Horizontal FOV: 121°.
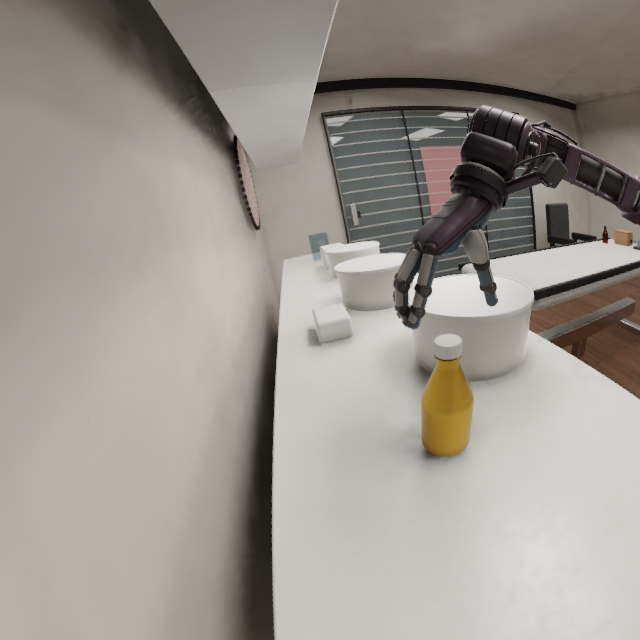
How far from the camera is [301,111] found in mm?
991

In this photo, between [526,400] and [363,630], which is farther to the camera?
[526,400]

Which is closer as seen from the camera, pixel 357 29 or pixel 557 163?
pixel 557 163

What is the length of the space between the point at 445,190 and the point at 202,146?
3143 millimetres

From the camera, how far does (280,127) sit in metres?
1.148

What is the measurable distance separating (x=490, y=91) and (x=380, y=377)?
455.3cm

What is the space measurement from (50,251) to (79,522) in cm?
32.5

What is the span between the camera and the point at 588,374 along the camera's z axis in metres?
0.390

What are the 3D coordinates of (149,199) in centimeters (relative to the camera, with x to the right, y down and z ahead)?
(-39.3, -27.8, 58.2)

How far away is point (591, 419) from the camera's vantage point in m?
0.305

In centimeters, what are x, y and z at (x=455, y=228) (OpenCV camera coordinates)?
(12.3, -8.3, 24.7)

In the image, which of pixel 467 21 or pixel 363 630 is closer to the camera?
pixel 363 630

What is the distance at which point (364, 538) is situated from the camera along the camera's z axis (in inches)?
10.54

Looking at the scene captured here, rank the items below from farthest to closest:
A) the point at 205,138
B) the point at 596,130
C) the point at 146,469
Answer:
the point at 596,130 > the point at 205,138 > the point at 146,469

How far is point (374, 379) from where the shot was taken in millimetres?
569

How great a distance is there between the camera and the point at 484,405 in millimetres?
420

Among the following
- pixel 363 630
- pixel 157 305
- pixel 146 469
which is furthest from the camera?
pixel 157 305

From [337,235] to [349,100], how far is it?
1.678 meters

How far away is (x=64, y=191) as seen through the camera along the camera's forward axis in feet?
0.955

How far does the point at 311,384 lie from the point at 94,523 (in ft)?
1.511

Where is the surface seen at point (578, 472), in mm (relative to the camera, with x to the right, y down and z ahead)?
(322, 190, 243)

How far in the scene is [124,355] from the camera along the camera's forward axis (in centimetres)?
41.0

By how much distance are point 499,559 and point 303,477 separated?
0.270 metres
